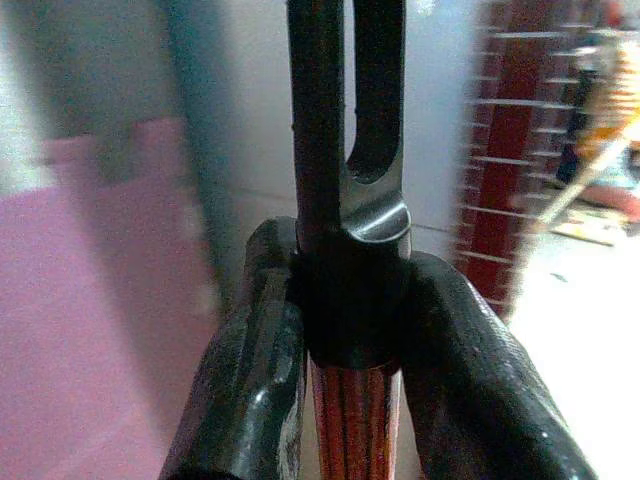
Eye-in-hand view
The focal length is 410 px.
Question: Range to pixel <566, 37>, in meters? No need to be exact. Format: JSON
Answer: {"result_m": 0.30}

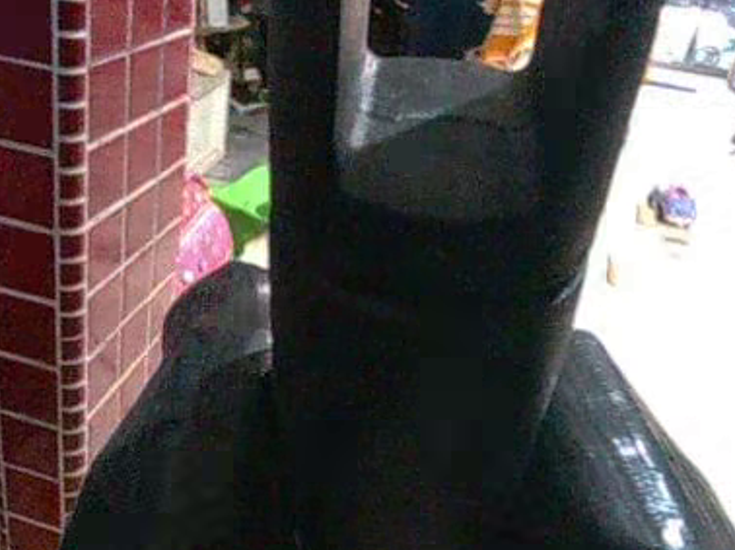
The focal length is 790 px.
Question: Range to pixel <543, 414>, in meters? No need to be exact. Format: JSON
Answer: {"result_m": 0.06}

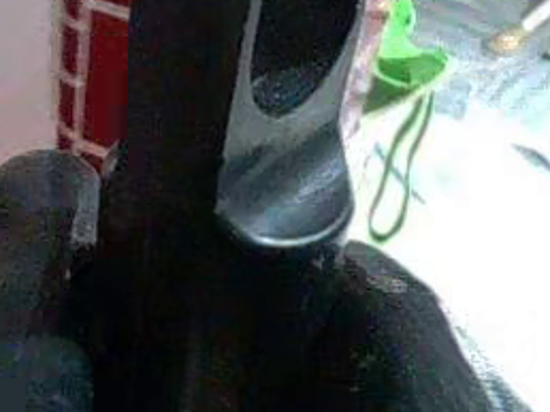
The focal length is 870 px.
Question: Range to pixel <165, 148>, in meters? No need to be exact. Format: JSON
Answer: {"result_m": 0.06}

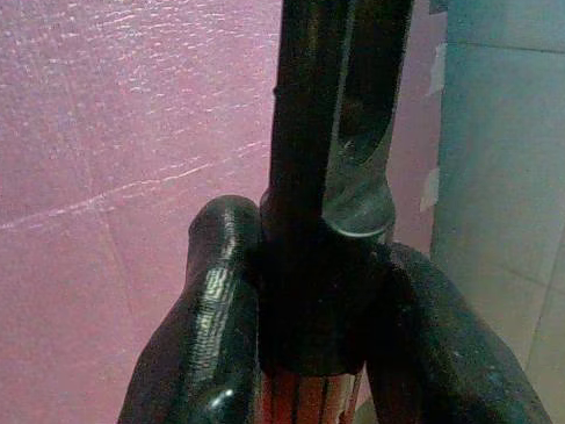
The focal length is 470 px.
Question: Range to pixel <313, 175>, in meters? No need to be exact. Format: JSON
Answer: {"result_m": 0.06}

